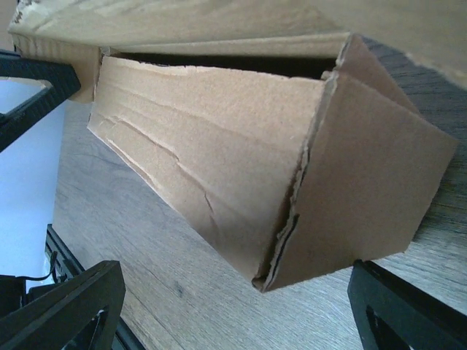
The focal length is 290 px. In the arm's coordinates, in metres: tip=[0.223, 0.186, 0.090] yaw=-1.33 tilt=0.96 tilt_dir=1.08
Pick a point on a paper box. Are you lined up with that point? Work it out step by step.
Paper box: pixel (307, 175)
Going straight down, the gripper lands at: (348, 255)
Error right in the picture ≈ 0.037 m, ignoring height (the point only appears left of the landing spot because of the viewpoint)
Error up in the picture ≈ 0.030 m
Picture right, in the arm's axes = (cos(yaw), sin(yaw)) = (cos(-1.33), sin(-1.33)) = (0.238, -0.971)
Picture up, in the arm's axes = (-sin(yaw), cos(yaw)) = (0.971, 0.238)
Move = error right · picture right + error up · picture up = 0.037 · (0.238, -0.971) + 0.030 · (0.971, 0.238) = (0.038, -0.029) m
New position = tip + move = (0.223, 0.186) + (0.038, -0.029) = (0.261, 0.157) m
Length of the move = √(0.038² + (-0.029)²) = 0.048 m
Lined up (within 0.02 m)? 0.048 ≥ 0.02, so no
